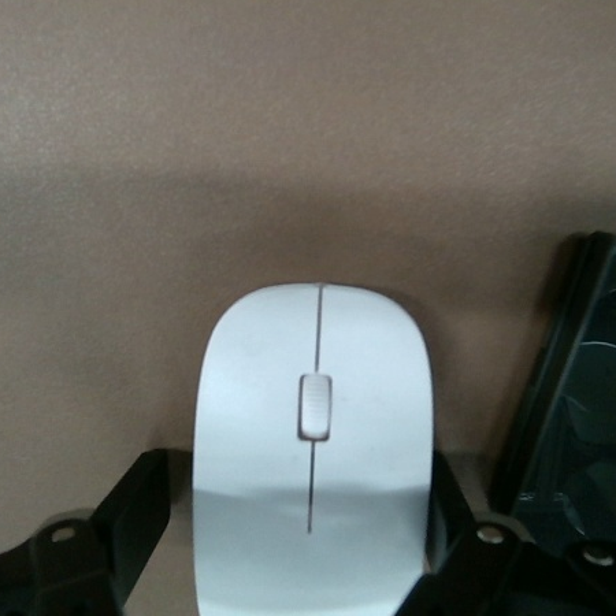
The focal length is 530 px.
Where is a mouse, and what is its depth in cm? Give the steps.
Position in the image: (314, 425)
Edges: (193, 449), (431, 449)
Size in the image = 431 - 193 = 238 px
True size: about 5.3 cm
Distance = focal length * true size / size in the image = 530 * 5.3 / 238 = 11.8 cm
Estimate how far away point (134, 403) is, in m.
0.141
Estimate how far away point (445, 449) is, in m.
0.142
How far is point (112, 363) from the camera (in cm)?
13.9
